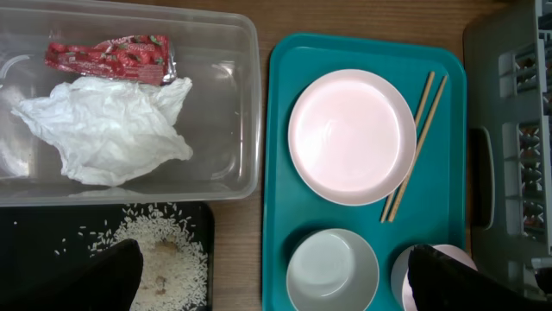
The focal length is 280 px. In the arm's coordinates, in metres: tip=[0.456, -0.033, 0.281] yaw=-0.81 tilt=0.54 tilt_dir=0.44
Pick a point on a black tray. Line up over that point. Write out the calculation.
Black tray: at (48, 224)
Going straight down, the gripper lands at: (240, 199)
Error right in the picture ~ -0.225 m
Error up in the picture ~ -0.039 m
Picture right, in the arm's axes = (cos(yaw), sin(yaw)) = (cos(-0.81), sin(-0.81)) = (0.689, -0.724)
Picture up, in the arm's axes = (-sin(yaw), cos(yaw)) = (0.724, 0.689)
Move = error right * picture right + error up * picture up = -0.225 * (0.689, -0.724) + (-0.039) * (0.724, 0.689) = (-0.183, 0.136) m
Goal = tip + move = (0.456, -0.033) + (-0.183, 0.136) = (0.273, 0.103) m
Length of the move = sqrt((-0.183)**2 + 0.136**2) = 0.228 m
Already lined up (within 0.02 m)? 0.228 >= 0.02, so no
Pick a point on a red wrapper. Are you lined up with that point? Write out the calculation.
Red wrapper: at (131, 57)
Going straight down, the gripper lands at: (240, 199)
Error right in the picture ~ -0.123 m
Error up in the picture ~ 0.158 m
Picture right, in the arm's axes = (cos(yaw), sin(yaw)) = (cos(-0.81), sin(-0.81)) = (0.689, -0.724)
Picture up, in the arm's axes = (-sin(yaw), cos(yaw)) = (0.724, 0.689)
Move = error right * picture right + error up * picture up = -0.123 * (0.689, -0.724) + 0.158 * (0.724, 0.689) = (0.030, 0.198) m
Goal = tip + move = (0.456, -0.033) + (0.030, 0.198) = (0.486, 0.165) m
Length of the move = sqrt(0.030**2 + 0.198**2) = 0.200 m
Lined up (within 0.02 m)? 0.200 >= 0.02, so no
